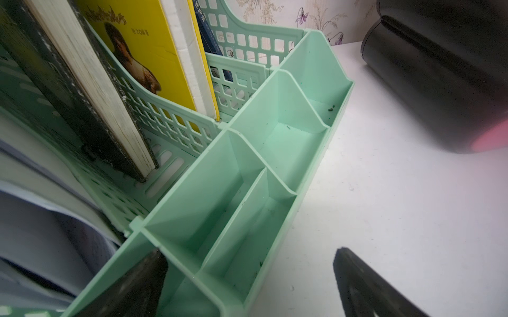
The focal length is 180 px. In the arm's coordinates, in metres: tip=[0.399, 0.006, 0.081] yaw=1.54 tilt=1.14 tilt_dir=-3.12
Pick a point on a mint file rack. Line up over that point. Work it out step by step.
Mint file rack: pixel (212, 209)
Spot straight below the gripper: (256, 267)
Error right in the picture ≈ -0.037 m
Error up in the picture ≈ 0.041 m
Picture right, in the arm's axes = (cos(yaw), sin(yaw)) = (cos(1.54), sin(1.54)) = (0.031, 1.000)
Picture up, in the arm's axes = (-sin(yaw), cos(yaw)) = (-1.000, 0.031)
Move = error right × picture right + error up × picture up = -0.037 × (0.031, 1.000) + 0.041 × (-1.000, 0.031) = (-0.042, -0.036) m
New position = tip + move = (0.399, 0.006) + (-0.042, -0.036) = (0.357, -0.030) m
Distance to move = √((-0.042)² + (-0.036)²) = 0.055 m
Lined up before the move (within 0.02 m)? 0.055 ≥ 0.02, so no
